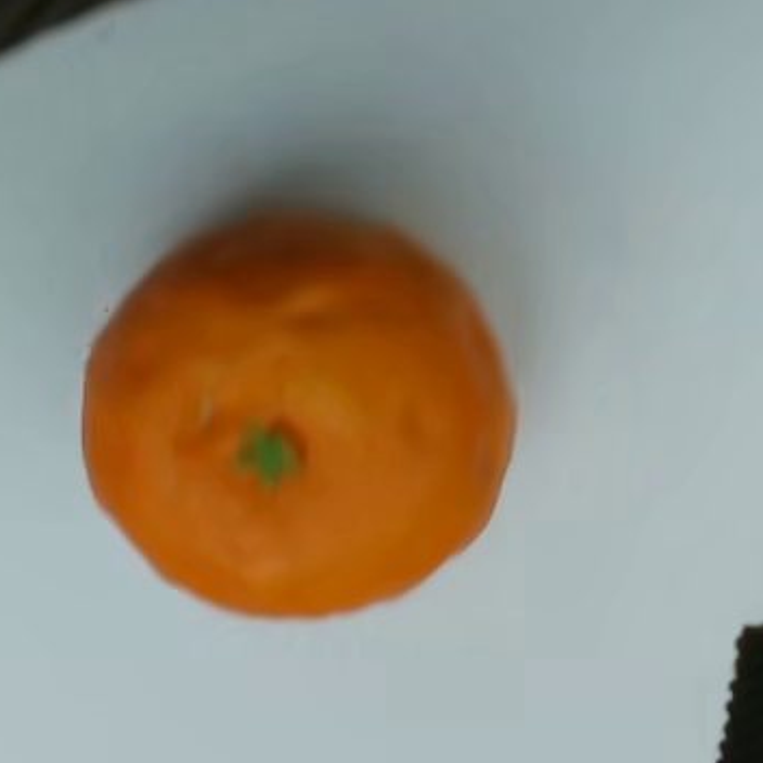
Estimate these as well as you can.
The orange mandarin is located 0.082 m from the end effector's fingertips.
